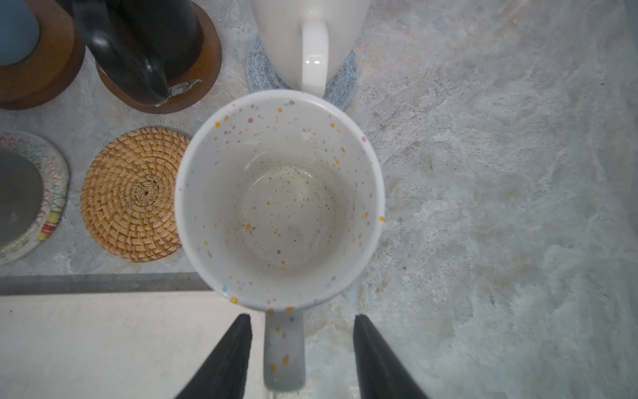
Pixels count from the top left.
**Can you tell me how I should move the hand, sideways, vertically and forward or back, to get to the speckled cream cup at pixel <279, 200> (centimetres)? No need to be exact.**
Left 2 cm, up 0 cm and forward 10 cm.

